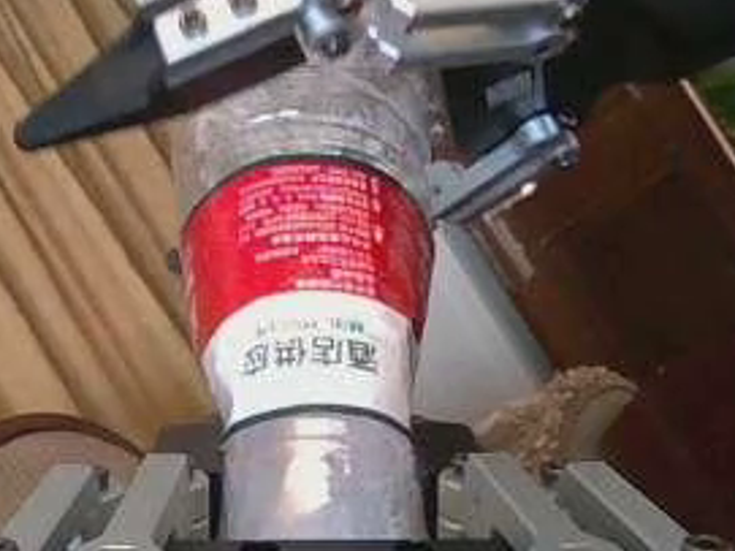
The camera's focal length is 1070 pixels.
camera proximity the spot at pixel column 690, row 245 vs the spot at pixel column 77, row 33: the spot at pixel column 690, row 245
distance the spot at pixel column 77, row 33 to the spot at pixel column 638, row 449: 2.51 m
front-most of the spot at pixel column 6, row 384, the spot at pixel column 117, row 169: the spot at pixel column 6, row 384
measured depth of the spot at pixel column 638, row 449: 0.80 m
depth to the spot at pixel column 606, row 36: 0.24 m
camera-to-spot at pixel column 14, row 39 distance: 2.79 m
